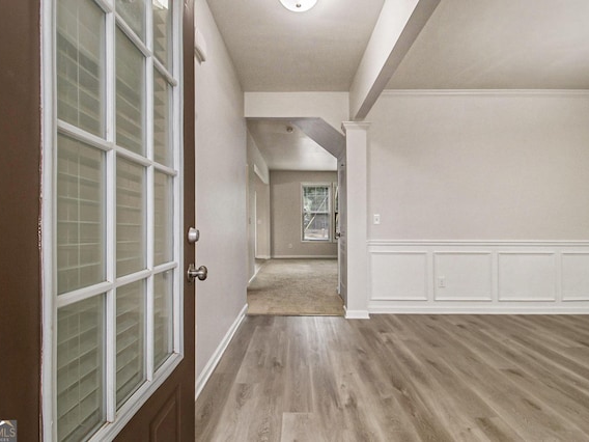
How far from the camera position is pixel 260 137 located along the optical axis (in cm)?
590

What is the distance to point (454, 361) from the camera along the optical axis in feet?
8.12

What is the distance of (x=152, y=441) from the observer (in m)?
0.83

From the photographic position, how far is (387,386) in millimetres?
2075

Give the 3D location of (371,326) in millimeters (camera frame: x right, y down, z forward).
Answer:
(758, 1039, 3281)

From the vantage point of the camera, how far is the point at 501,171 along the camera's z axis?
378cm

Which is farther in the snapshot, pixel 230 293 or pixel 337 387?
pixel 230 293

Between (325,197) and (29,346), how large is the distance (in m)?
9.46

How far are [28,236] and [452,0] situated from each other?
270cm

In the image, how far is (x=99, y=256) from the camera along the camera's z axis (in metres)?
0.73

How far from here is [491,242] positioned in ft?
12.4

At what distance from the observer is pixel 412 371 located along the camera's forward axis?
229 centimetres

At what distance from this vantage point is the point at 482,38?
2.69 meters

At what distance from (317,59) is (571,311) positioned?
3865 millimetres

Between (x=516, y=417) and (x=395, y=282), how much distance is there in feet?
6.57

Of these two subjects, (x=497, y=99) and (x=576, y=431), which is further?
(x=497, y=99)

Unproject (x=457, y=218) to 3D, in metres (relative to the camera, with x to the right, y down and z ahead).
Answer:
(1.83, -0.03, 3.77)

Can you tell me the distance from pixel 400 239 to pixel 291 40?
7.65ft

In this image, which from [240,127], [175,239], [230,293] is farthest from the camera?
[240,127]

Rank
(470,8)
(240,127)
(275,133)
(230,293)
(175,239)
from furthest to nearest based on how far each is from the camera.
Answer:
(275,133) > (240,127) > (230,293) > (470,8) > (175,239)

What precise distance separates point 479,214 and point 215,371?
127 inches

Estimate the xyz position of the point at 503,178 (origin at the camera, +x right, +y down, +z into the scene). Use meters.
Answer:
(2.33, -0.47, 3.78)

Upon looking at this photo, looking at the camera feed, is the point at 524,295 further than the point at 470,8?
Yes
